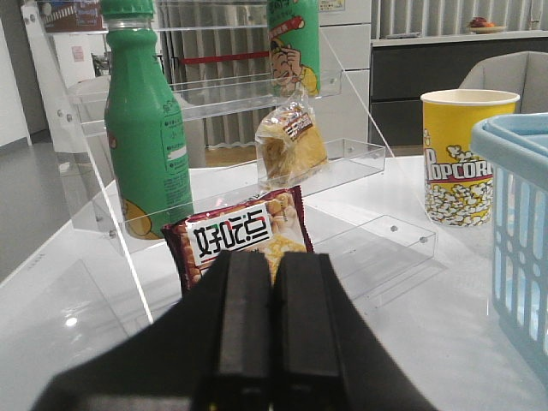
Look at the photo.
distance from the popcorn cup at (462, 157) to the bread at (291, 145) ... 25 cm
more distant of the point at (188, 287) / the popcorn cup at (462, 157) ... The popcorn cup at (462, 157)
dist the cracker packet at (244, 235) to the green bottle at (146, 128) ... 12 cm
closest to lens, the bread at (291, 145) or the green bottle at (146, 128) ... The green bottle
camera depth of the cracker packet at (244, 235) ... 37 cm
